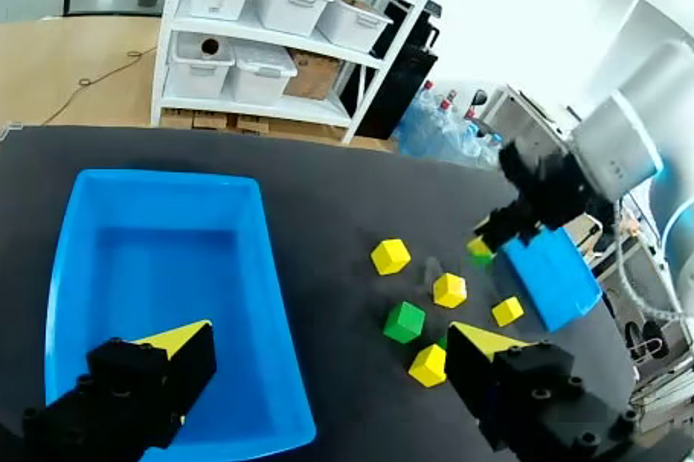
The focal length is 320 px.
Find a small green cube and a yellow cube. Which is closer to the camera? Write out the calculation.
Small green cube: pixel (403, 324), depth ≈ 30.2 cm
Yellow cube: pixel (391, 256), depth ≈ 36.0 cm
Depths: 30.2 < 36.0
Answer: small green cube
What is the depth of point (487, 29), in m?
1.895
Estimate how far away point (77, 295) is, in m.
0.189
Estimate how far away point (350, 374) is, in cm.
27.5
